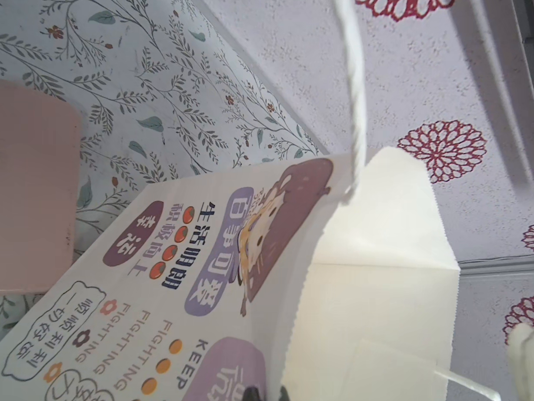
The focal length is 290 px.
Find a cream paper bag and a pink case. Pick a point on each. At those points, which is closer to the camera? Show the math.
Cream paper bag: pixel (105, 393), depth ~ 14.7 cm
Pink case: pixel (27, 163), depth ~ 24.3 cm
Comparison: 14.7 < 24.3
Answer: cream paper bag
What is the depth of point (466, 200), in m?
0.697
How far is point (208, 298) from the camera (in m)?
0.155
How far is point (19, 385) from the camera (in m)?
0.179
